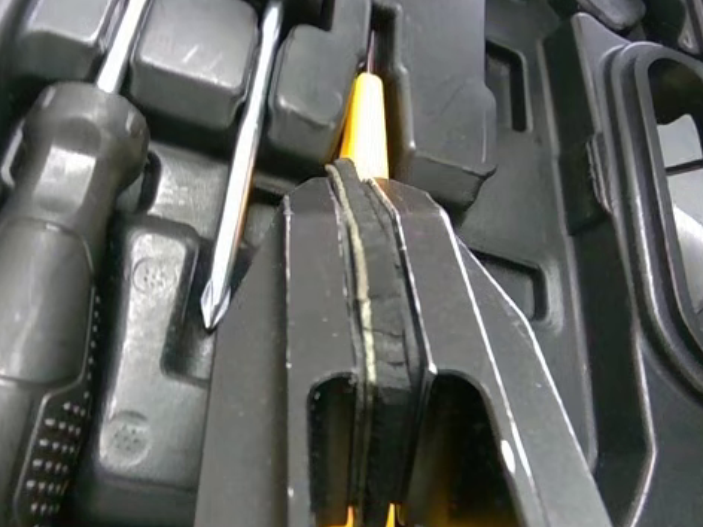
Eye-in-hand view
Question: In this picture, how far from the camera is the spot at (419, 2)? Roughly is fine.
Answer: Looks like 154 millimeters.

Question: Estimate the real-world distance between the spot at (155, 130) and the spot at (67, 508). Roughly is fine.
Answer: ~72 millimeters

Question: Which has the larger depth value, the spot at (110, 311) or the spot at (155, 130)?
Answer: The more distant is the spot at (155, 130).

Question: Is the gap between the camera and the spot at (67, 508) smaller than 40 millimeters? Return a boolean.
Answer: false

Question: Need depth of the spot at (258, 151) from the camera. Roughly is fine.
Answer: 123 millimeters.

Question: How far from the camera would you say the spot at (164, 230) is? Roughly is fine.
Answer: It's about 102 millimeters away.

